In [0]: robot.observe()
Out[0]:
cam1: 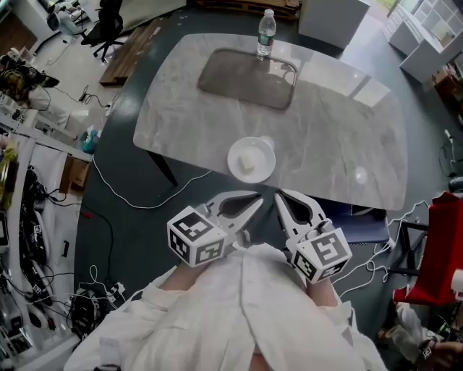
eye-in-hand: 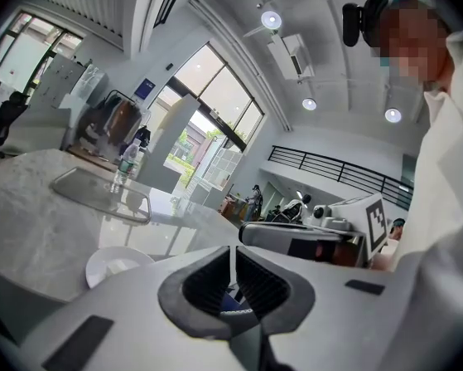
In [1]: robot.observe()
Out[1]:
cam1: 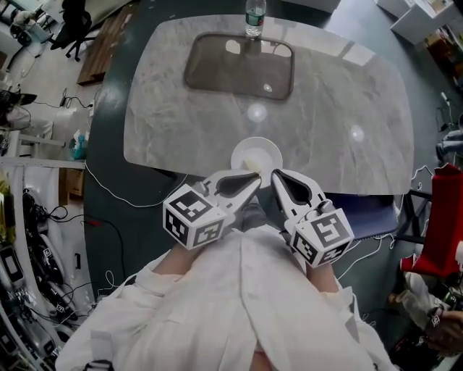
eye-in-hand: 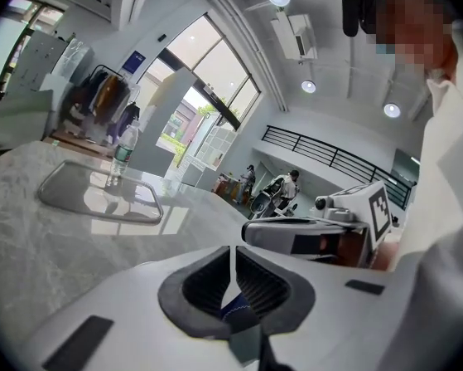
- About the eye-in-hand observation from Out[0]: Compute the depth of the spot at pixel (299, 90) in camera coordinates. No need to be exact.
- 3.8 meters
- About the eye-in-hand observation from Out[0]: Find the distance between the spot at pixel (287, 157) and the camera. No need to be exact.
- 4.7 meters
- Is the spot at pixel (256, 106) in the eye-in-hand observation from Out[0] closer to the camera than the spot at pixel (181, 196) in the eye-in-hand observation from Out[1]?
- no
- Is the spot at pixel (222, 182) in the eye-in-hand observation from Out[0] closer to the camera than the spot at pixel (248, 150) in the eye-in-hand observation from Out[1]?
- yes
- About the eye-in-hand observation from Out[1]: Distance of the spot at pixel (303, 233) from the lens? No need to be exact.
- 0.1 meters
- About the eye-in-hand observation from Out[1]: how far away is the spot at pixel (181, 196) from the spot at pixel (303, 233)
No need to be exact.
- 0.6 meters
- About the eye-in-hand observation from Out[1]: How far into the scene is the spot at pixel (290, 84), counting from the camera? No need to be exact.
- 4.1 meters
